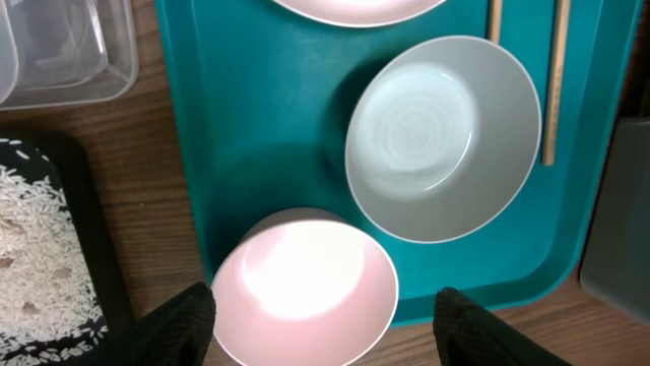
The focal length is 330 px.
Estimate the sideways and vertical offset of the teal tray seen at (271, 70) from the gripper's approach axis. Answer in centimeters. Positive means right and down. (-3.3, -4.5)
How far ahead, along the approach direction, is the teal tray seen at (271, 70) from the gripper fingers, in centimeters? 14.3
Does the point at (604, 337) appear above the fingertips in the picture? no
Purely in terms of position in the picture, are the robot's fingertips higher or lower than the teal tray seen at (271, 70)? lower
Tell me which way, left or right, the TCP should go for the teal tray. left
